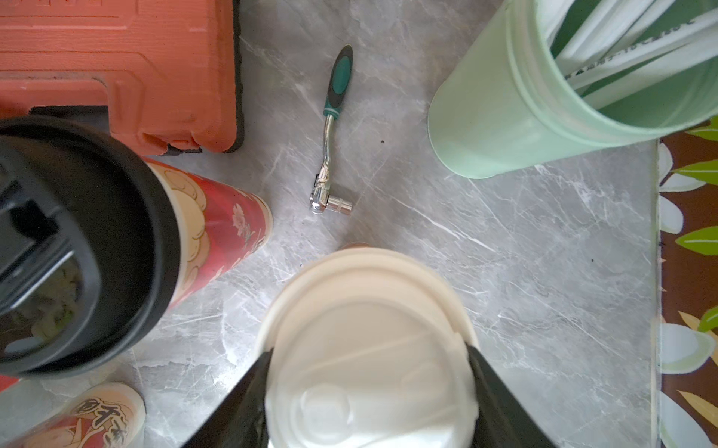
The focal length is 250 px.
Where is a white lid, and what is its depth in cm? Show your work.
Position in the image: (370, 380)
Edges: (274, 351), (464, 346)
Apparent span = √((464 − 274)² + (351 − 346)²) = 190 px
Physical span ≈ 6.3 cm
Depth = focal length × physical span / apparent span = 250 × 6.3 / 190 = 8.3 cm
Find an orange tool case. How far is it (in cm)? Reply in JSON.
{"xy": [146, 58], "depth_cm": 19.7}
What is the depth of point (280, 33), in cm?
25.2
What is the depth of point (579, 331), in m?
0.28
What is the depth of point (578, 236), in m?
0.27
